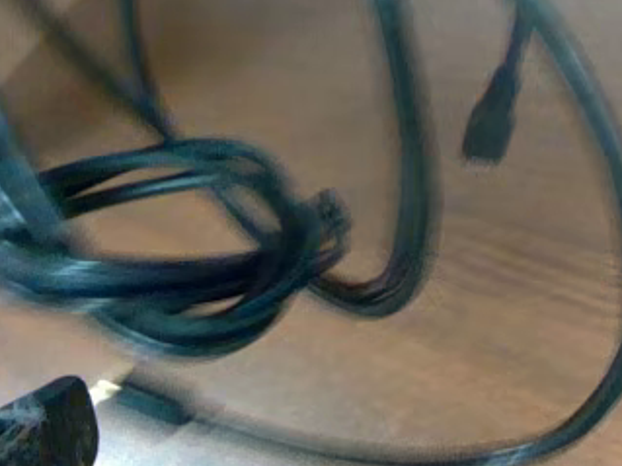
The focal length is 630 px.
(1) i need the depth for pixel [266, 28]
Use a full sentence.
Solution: Looking through the camera, pixel [266, 28] is about 28.1 in away.
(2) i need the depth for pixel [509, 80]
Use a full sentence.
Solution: Looking through the camera, pixel [509, 80] is about 19.6 in away.
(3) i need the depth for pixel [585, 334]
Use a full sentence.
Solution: Looking through the camera, pixel [585, 334] is about 14.6 in away.
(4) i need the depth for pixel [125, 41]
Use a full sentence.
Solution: Looking through the camera, pixel [125, 41] is about 33.9 in away.
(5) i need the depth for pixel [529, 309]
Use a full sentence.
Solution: Looking through the camera, pixel [529, 309] is about 15.6 in away.
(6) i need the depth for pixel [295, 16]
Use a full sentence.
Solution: Looking through the camera, pixel [295, 16] is about 27.5 in away.
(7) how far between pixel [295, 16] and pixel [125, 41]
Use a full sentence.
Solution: Measured point to point, pixel [295, 16] and pixel [125, 41] are 10.9 in apart.
